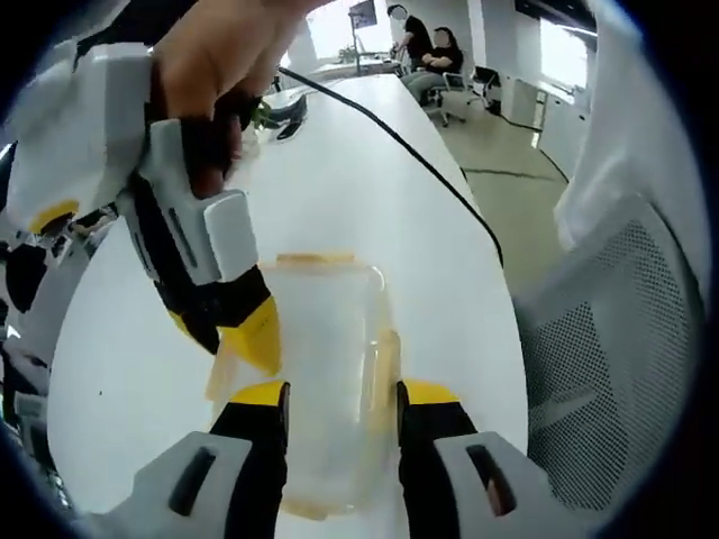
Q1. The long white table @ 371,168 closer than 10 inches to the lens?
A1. no

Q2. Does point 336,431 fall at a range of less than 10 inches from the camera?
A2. yes

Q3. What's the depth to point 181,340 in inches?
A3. 9.5 inches

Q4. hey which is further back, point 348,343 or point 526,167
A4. point 526,167

